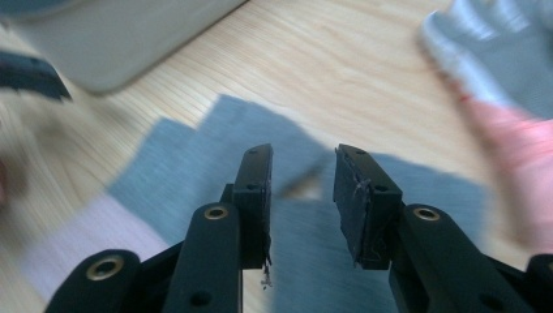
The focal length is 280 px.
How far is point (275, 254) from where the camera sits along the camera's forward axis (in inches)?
5.71

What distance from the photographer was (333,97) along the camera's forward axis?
21.0cm

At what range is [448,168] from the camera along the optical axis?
17.2 centimetres

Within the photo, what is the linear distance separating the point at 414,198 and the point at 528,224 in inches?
2.01

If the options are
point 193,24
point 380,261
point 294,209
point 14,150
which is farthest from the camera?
point 193,24

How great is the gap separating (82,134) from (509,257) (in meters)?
0.279

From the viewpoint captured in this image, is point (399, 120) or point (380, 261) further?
point (399, 120)

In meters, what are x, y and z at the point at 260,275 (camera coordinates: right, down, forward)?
(-0.008, 0.062, 0.148)

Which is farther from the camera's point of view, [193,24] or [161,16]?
[193,24]

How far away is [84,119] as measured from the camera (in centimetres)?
21.7

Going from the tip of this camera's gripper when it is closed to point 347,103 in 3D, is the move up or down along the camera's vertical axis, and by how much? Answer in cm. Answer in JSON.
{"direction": "up", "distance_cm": 4.7}

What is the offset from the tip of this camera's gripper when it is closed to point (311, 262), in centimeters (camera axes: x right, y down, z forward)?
(0.9, 4.4, 2.8)

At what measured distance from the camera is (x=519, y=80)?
16.1cm

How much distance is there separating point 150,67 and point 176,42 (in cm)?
3.1

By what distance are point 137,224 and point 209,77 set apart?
126 mm

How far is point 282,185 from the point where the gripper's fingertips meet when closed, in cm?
5.1

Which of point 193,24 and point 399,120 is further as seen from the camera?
point 193,24

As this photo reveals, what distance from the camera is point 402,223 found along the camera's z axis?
70 millimetres

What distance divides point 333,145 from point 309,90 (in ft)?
0.171

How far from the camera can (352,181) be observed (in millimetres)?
91

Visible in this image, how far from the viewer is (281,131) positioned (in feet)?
0.602

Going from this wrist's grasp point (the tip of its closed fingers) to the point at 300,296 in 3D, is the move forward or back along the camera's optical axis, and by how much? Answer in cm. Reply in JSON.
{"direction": "forward", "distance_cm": 2.0}

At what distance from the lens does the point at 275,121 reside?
18.9 cm

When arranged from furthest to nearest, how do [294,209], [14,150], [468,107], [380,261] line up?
1. [14,150]
2. [468,107]
3. [294,209]
4. [380,261]

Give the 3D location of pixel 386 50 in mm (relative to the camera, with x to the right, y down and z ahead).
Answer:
(92, -88, 233)

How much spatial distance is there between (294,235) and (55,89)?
0.151 m

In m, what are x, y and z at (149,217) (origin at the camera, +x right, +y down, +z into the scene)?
(-0.069, 0.033, 0.156)
